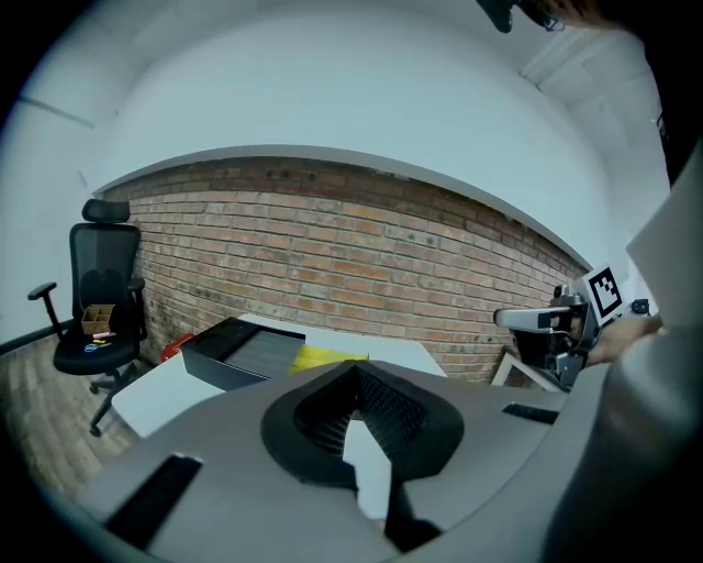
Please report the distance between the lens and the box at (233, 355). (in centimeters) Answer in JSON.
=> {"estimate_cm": 31.1}
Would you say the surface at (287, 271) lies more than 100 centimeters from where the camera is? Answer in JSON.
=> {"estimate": false}
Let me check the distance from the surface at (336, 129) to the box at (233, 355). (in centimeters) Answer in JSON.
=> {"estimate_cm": 73.7}
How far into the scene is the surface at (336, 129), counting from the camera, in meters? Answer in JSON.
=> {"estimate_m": 0.450}
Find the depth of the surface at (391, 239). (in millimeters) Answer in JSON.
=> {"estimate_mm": 649}
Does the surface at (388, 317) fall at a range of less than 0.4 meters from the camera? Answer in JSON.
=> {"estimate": false}
